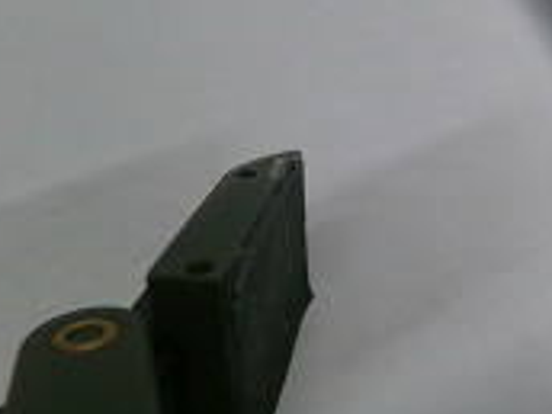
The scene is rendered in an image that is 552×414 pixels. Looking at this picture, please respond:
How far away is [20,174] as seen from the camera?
13.5 centimetres

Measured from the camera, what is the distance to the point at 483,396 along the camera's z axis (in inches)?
5.02

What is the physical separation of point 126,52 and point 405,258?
0.223 ft

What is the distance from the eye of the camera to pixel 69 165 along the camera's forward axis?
5.38 inches

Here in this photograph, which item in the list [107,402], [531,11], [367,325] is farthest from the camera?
[531,11]

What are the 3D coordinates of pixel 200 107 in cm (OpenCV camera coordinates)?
(-1.4, -2.0, 14.2)

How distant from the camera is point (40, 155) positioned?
13.7 cm

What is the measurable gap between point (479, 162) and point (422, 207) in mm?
17

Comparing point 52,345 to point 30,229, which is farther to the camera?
point 30,229

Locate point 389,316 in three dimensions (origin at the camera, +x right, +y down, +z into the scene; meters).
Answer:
(0.022, 0.021, 0.131)

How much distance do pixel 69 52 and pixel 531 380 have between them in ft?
0.359

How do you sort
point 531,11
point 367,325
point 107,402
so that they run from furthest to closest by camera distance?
point 531,11, point 367,325, point 107,402

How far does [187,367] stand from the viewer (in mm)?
76

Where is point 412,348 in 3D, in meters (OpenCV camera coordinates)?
(0.026, 0.027, 0.129)

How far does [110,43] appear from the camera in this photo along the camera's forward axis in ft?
0.477

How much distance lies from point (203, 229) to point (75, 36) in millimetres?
77

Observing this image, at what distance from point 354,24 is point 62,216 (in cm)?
7.0

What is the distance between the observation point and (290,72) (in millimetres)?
146

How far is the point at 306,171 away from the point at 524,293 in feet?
0.165

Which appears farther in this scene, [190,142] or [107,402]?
[190,142]

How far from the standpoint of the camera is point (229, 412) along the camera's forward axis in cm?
7.6

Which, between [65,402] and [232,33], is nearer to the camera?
[65,402]

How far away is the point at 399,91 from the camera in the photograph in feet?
0.481
